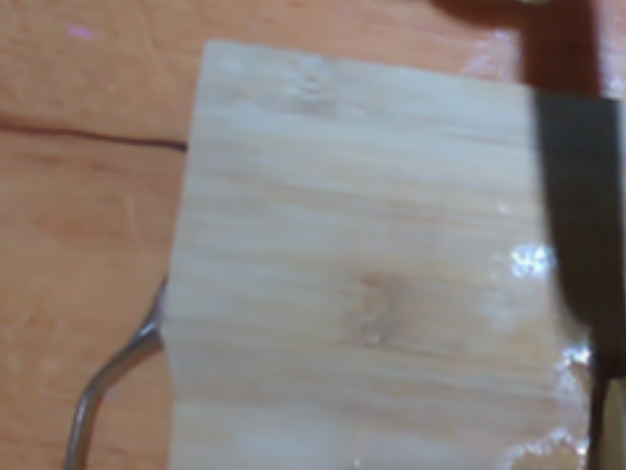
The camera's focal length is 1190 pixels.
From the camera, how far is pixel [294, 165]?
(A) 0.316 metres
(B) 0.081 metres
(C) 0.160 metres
A

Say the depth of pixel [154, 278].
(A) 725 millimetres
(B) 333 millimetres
B

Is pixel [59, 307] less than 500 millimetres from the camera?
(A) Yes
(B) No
A

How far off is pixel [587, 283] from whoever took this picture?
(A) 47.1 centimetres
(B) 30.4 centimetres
B

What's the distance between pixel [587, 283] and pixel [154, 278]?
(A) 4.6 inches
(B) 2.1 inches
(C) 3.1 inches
A

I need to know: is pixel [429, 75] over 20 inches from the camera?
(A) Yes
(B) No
B

